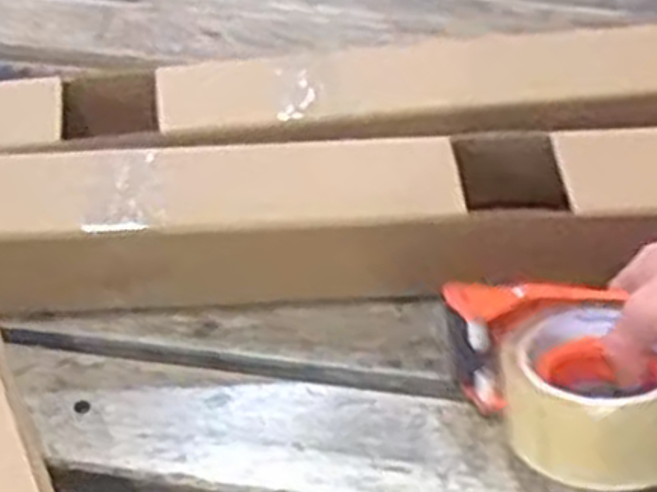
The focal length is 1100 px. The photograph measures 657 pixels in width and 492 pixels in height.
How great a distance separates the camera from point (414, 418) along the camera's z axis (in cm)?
63.5

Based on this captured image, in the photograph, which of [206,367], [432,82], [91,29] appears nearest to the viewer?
[206,367]

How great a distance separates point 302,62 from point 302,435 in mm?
261

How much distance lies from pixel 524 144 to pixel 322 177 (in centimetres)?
13.1

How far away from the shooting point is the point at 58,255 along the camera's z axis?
65.3cm

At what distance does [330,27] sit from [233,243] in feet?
1.01

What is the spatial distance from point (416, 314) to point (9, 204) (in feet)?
0.85

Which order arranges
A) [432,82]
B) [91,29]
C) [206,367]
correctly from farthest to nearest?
1. [91,29]
2. [432,82]
3. [206,367]

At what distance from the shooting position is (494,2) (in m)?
0.95

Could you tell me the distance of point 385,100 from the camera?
722 millimetres

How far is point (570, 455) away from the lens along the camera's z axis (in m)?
0.57

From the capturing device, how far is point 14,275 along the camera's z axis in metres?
0.66

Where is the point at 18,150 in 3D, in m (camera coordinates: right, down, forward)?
(-0.193, -0.060, 0.673)

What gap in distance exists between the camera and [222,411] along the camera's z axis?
63.3 centimetres

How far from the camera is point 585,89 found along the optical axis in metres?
0.73

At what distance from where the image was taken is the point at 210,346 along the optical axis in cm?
67.5

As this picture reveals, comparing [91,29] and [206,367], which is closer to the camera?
[206,367]

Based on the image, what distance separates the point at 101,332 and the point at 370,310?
0.552 ft

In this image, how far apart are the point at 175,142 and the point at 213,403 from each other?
0.17 m

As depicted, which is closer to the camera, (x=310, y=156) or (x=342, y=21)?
(x=310, y=156)

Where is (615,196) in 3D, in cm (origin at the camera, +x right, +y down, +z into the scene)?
(18.3, -3.1, 71.7)

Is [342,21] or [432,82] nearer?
[432,82]

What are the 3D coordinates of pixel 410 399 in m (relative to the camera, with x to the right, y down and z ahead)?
(0.047, 0.090, 0.648)
